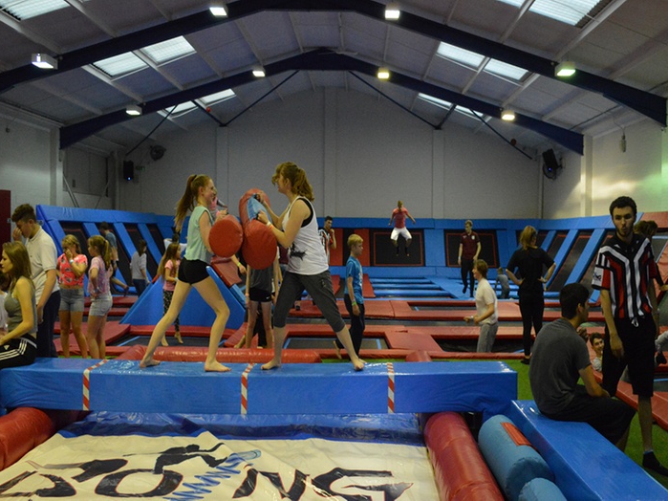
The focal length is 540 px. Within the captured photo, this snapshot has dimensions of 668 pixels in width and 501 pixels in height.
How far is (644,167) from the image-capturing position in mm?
10027

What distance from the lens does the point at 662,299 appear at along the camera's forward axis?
7.70m

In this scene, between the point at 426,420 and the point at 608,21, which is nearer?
the point at 426,420

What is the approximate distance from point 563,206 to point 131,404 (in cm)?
1317

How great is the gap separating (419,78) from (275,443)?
1151 centimetres

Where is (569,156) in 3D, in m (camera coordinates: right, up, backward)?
(6.13, 2.45, -13.69)

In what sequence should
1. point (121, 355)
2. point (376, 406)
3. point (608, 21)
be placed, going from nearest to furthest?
point (376, 406), point (121, 355), point (608, 21)

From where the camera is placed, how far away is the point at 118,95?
12543 millimetres

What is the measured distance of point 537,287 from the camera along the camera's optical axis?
17.0 ft

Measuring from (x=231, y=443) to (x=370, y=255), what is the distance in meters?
12.3

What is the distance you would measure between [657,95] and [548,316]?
15.4 ft

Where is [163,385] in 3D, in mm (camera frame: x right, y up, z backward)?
(-1092, -870, -3497)

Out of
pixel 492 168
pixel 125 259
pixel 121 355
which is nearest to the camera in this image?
pixel 121 355

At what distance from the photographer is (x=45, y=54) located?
9.43 meters

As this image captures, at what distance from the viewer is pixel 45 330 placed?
414 cm

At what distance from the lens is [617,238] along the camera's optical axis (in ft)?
10.0

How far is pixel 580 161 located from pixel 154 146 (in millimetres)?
12251

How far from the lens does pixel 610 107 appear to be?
34.6 feet

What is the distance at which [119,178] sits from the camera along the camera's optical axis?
16.7 m

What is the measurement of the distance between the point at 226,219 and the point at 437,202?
13901mm

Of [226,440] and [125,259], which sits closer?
[226,440]

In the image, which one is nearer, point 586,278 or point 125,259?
point 586,278

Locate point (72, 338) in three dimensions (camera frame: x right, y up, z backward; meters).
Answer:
(-3.16, -1.07, -6.62)
